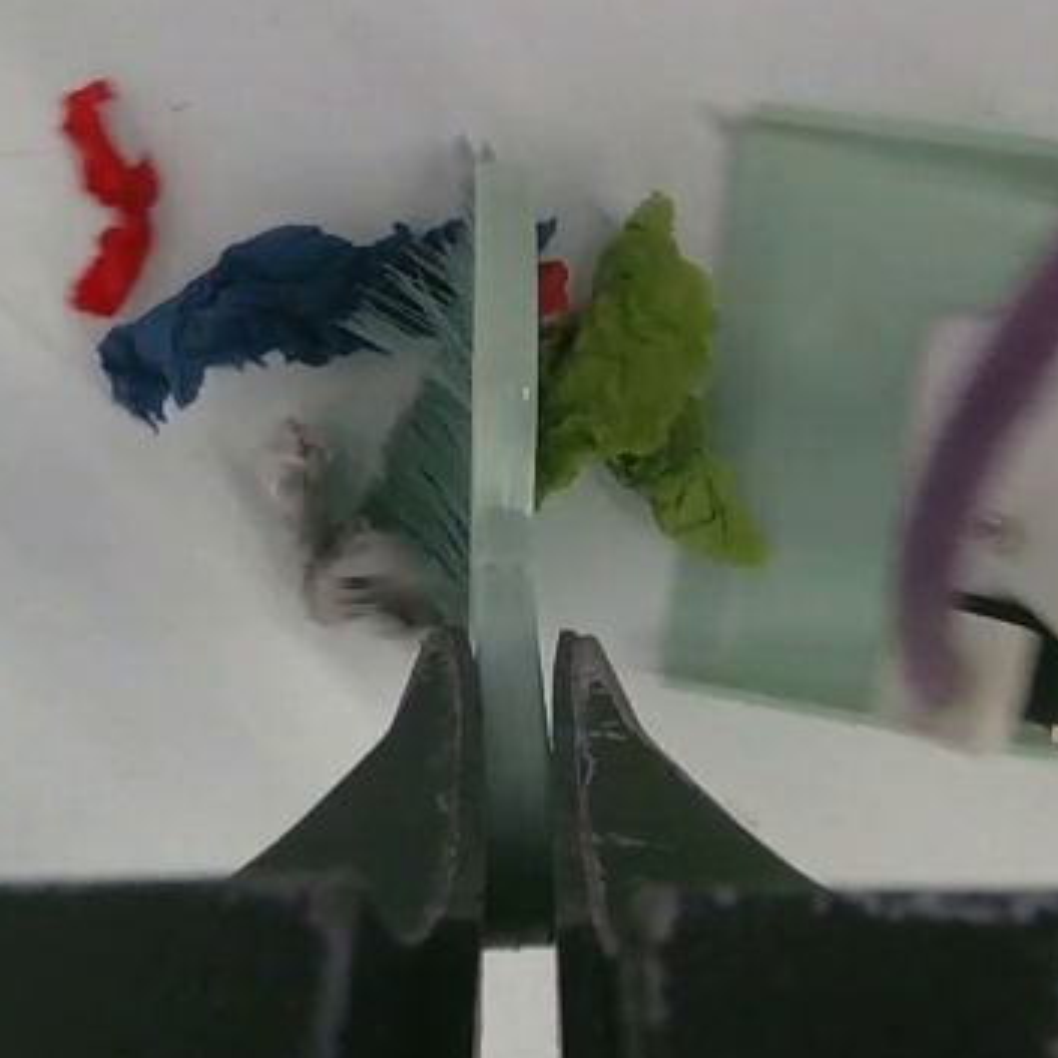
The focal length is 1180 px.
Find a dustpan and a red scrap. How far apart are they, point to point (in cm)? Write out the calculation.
Dustpan: at (867, 226), depth: about 29.0 cm
Red scrap: at (118, 181), depth: about 28.8 cm
Difference in the image plane: about 18.5 cm
Depth difference = 29.0 - 28.8 = 0.2 cm
Distance = sqrt(difference in the image plane^2 + depth difference^2) = sqrt(18.5^2 + 0.2^2) = 18.5 cm
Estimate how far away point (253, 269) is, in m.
0.29
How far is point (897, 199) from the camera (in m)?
0.29
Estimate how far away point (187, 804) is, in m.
0.31
